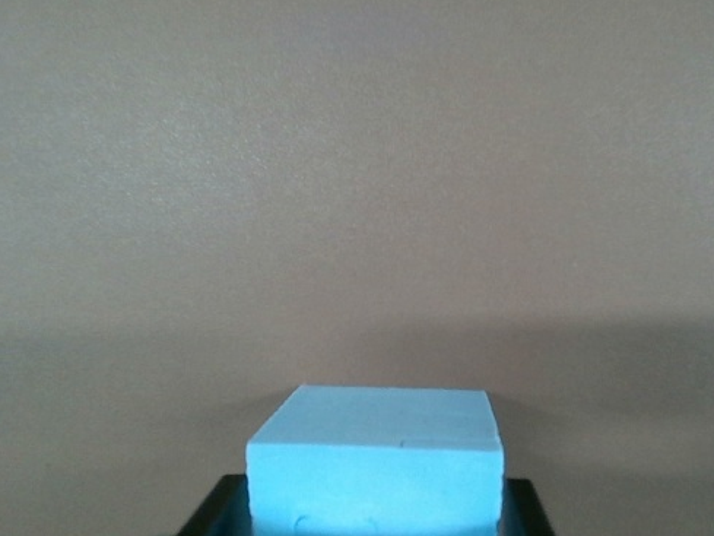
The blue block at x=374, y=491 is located 3.2 cm from the end effector's fingertips.
